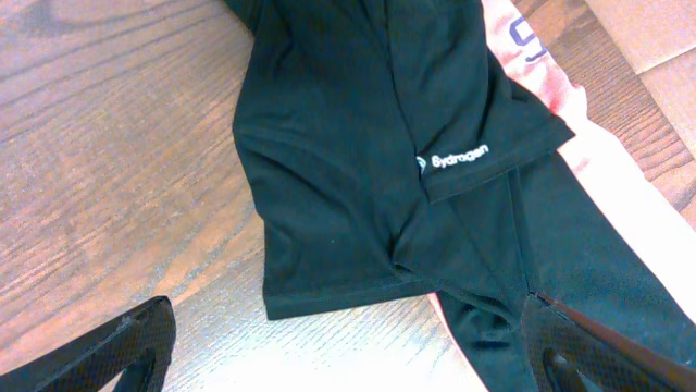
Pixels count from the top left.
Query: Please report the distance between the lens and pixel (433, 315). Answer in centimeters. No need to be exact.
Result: 31 centimeters.
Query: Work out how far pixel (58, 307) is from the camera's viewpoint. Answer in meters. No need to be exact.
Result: 0.28 meters.
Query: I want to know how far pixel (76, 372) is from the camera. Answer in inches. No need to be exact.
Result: 3 inches.
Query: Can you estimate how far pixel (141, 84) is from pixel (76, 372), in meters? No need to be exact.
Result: 0.30 meters.
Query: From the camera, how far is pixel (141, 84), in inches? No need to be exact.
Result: 12 inches.
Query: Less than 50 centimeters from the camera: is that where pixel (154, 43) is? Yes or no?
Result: Yes.
